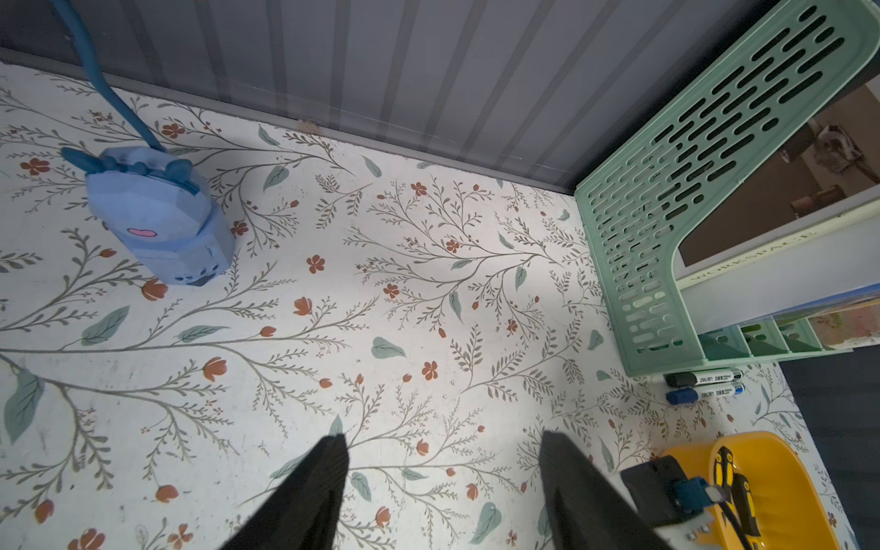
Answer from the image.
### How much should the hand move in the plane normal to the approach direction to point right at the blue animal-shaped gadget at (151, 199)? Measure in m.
left: 0.158 / up: 0.046

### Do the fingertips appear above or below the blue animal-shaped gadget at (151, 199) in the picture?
below

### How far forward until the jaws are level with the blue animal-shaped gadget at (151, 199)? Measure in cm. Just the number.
10.7

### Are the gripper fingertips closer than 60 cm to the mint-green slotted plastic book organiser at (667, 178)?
yes

